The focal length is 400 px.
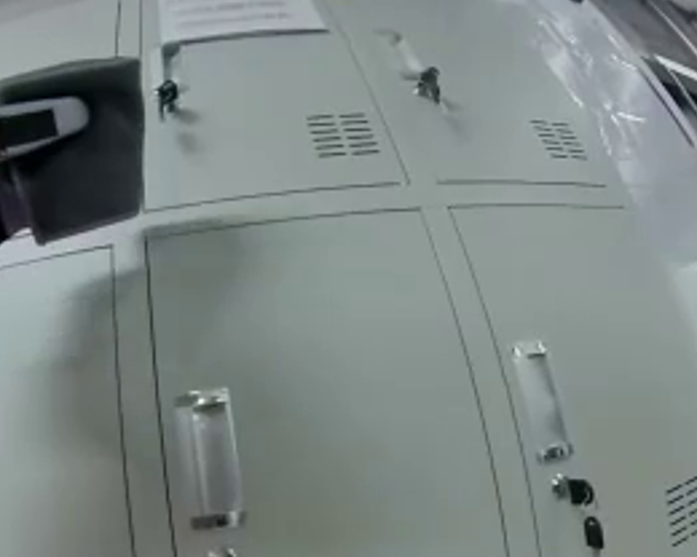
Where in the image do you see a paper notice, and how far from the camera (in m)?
[237,14], 0.511 m

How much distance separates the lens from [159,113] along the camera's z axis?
39.8 centimetres

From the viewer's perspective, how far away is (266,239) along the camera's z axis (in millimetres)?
356

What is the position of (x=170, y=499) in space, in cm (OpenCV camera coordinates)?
(-12.3, 15.7, 24.0)

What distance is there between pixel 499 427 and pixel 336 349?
0.15 meters

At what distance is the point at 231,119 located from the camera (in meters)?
0.42

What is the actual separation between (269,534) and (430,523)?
0.407ft

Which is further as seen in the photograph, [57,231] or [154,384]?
[154,384]

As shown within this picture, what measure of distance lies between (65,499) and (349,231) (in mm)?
329

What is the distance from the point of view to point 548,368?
1.199ft

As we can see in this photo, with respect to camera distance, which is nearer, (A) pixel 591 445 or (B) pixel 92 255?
(B) pixel 92 255

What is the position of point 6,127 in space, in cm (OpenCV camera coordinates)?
(-19.4, -10.4, 18.9)

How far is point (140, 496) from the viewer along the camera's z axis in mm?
236

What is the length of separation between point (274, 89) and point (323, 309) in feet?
0.89

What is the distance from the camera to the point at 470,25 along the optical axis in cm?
61.5

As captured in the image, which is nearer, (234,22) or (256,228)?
(256,228)

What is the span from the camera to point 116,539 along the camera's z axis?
0.22 m

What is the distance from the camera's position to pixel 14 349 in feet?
0.85
